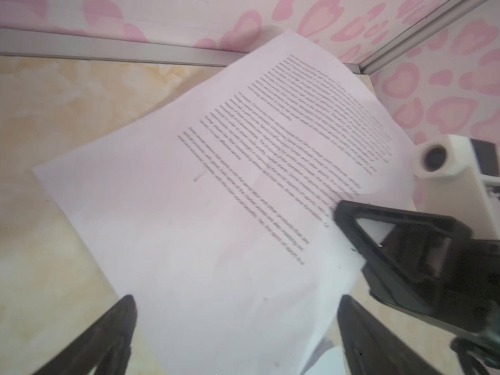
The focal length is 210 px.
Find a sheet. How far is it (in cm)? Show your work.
Location: (197, 199)
Edges: (182, 96), (331, 321)
Apparent size = √((331 − 182)² + (321 − 96)²) = 270 px
Real size ≈ 21.2 cm
Depth = focal length × real size / apparent size = 210 × 21.2 / 270 = 16.5 cm
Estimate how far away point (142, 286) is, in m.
0.147
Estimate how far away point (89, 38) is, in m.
0.172
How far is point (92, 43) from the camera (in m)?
0.173
